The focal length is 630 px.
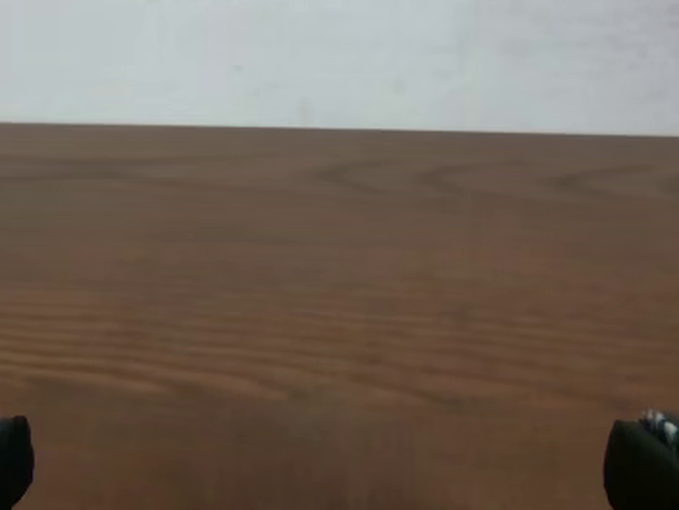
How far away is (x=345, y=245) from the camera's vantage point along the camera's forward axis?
44.6 cm

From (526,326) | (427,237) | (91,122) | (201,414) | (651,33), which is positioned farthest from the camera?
(91,122)

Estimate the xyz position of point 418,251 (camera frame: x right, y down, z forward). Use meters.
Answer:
(0.055, -0.003, 0.439)

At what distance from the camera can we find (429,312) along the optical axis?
38.5 centimetres

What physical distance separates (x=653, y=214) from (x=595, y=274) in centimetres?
10.6

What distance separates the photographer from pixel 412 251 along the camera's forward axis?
0.439m

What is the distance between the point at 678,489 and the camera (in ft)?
0.274

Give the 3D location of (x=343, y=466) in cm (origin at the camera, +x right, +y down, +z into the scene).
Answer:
(0.2, 9.7, 29.3)

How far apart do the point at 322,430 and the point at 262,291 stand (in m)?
0.117

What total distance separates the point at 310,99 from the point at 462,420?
0.381 metres

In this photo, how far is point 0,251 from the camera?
437 millimetres

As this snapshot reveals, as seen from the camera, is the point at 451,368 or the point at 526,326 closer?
the point at 451,368

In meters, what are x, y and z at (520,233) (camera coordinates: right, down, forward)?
(0.132, -0.016, 0.459)

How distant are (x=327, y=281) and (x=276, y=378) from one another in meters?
0.092

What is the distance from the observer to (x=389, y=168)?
0.545m

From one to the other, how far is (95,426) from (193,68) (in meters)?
0.387

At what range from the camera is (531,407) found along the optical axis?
32.3 cm

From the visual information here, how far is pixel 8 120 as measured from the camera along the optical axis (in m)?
0.632

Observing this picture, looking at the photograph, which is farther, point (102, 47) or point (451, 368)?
point (102, 47)

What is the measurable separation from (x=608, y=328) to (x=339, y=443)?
18.1 centimetres

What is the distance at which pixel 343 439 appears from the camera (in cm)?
30.5

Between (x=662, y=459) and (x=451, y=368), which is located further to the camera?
(x=451, y=368)

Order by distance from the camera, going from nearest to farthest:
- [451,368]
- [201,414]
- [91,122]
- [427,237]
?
1. [201,414]
2. [451,368]
3. [427,237]
4. [91,122]
